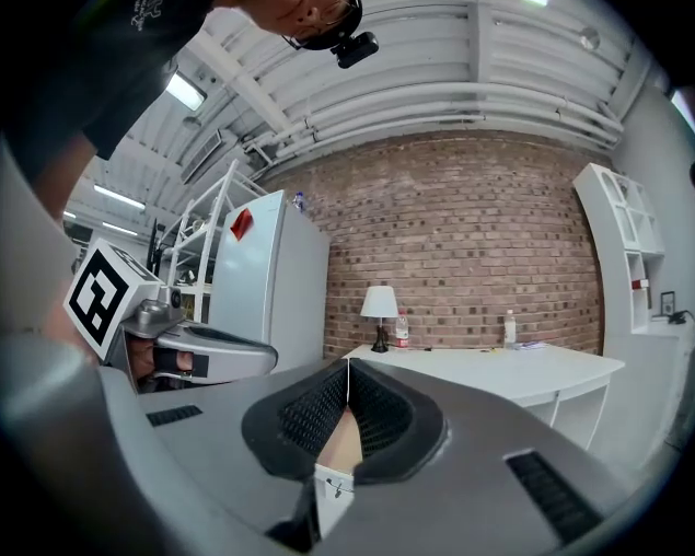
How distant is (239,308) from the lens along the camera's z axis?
67.6 centimetres

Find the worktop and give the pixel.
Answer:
(490,372)

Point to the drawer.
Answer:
[336,443]

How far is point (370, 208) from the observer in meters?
1.183

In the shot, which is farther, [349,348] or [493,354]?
[349,348]

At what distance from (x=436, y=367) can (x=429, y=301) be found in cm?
43.2

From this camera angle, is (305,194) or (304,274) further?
(305,194)

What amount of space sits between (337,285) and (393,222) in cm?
59.2

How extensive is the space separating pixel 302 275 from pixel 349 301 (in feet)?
1.305

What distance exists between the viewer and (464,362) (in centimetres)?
60.0

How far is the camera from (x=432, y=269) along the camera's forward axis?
3.124 ft

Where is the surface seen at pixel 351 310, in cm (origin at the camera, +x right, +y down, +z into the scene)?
(3.0, 21.9, 110.2)

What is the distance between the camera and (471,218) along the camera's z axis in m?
0.900

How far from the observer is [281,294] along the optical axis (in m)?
0.717

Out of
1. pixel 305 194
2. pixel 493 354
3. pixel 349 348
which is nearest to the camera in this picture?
pixel 493 354

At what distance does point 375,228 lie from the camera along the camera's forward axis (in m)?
1.140

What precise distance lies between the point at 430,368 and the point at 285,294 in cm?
70.6

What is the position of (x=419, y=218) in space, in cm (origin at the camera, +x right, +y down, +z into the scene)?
(48.9, -40.5, 103.2)

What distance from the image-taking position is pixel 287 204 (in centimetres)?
74.9
